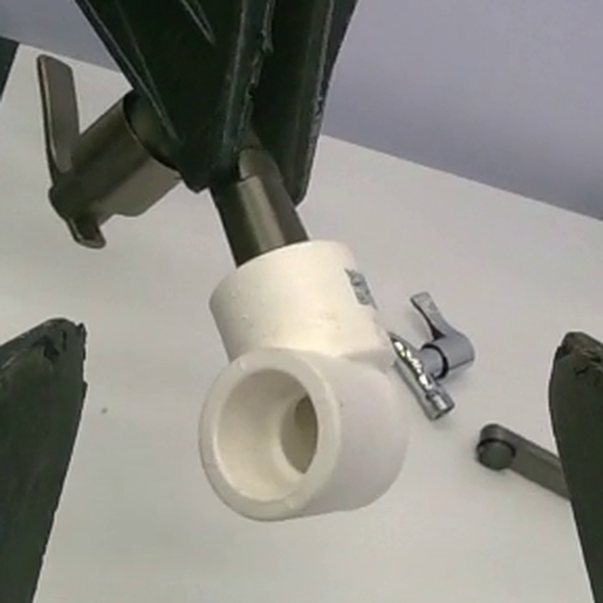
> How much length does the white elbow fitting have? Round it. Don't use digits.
Six centimetres
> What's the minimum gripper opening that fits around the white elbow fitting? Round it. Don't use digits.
Four centimetres
